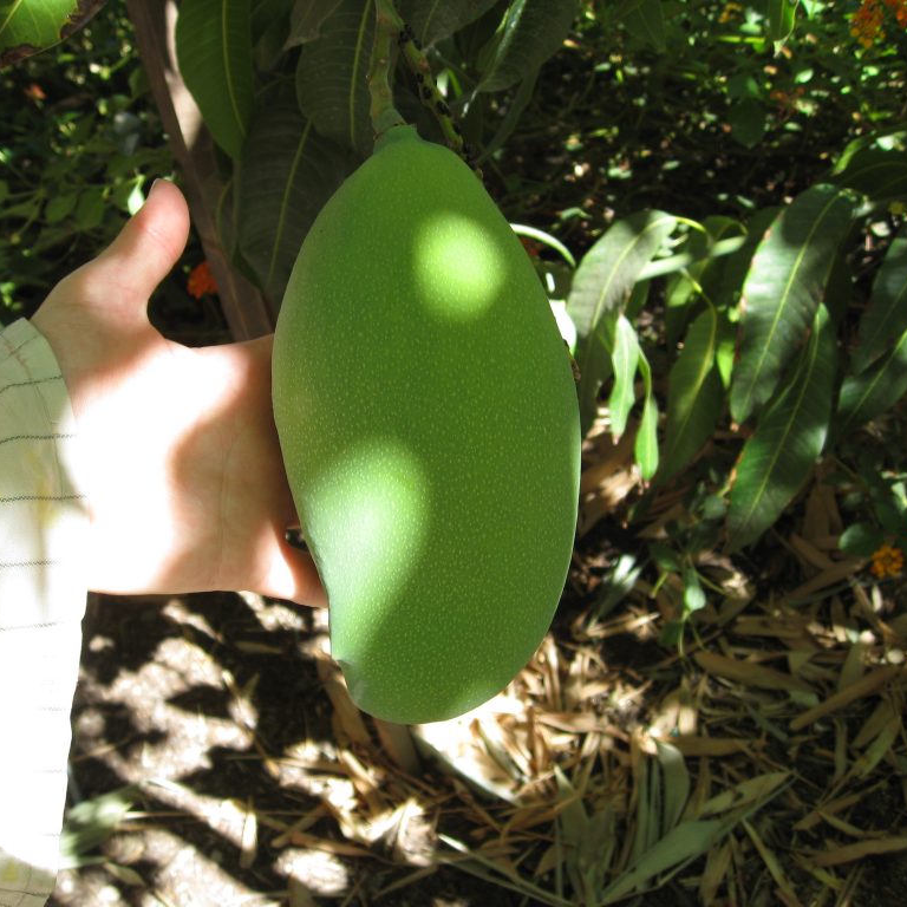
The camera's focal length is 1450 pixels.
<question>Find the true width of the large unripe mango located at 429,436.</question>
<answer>About 9.8 cm.</answer>
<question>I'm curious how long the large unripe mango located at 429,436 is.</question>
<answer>About 19.7 cm.</answer>
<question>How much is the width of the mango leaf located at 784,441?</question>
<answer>About 3.3 cm.</answer>
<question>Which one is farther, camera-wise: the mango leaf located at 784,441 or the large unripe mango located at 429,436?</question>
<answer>The mango leaf.</answer>
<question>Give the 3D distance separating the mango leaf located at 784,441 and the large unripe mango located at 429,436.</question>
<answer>About 29.4 cm.</answer>
